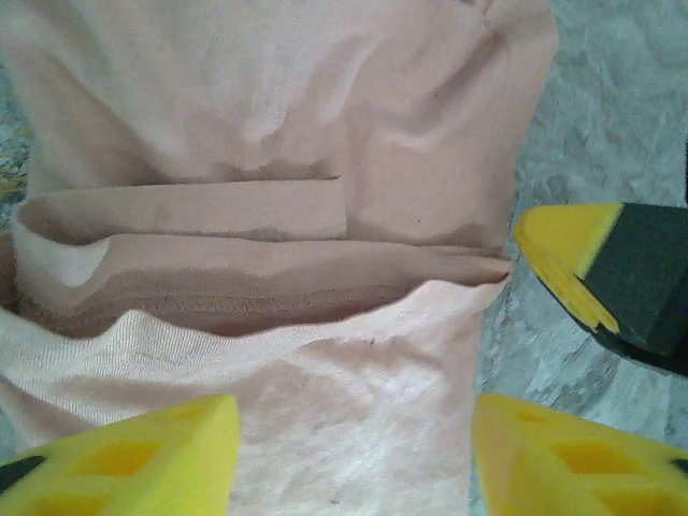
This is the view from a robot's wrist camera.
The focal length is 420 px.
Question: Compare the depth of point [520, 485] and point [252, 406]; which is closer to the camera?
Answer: point [520, 485]

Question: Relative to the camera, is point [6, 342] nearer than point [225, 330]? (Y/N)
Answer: Y

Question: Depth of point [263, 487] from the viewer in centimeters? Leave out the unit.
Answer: 19.1

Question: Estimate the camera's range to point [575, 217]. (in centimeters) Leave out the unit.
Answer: 18.2

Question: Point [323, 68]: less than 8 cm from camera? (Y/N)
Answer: N

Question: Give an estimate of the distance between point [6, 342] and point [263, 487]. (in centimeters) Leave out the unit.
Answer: 12.2

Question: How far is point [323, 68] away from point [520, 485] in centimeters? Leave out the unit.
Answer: 16.7

